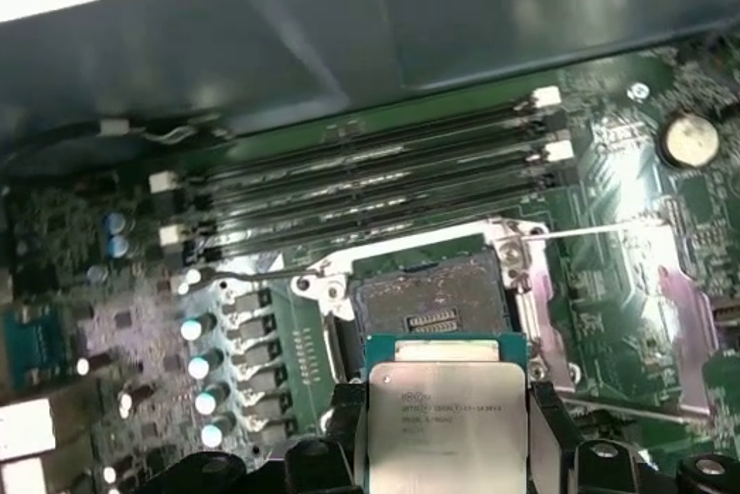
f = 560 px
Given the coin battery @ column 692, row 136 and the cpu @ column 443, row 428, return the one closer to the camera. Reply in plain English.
It's the cpu.
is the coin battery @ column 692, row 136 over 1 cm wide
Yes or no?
Yes
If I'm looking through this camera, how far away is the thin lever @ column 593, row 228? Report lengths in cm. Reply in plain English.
About 22.1 cm from the camera.
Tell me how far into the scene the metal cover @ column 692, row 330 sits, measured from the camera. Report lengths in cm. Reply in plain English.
Roughly 21.5 cm.
